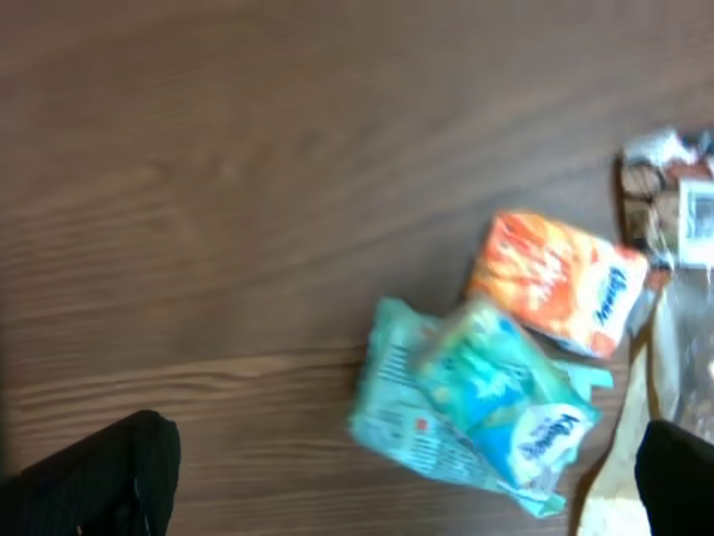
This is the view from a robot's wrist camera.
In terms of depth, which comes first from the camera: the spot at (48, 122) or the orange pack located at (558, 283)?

orange pack located at (558, 283)

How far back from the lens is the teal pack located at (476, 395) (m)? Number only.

0.205

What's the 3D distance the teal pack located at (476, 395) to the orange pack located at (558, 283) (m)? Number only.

0.069

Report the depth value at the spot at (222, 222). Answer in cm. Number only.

29.4

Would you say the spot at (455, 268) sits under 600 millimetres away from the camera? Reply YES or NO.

YES

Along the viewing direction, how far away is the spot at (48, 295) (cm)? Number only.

31.6

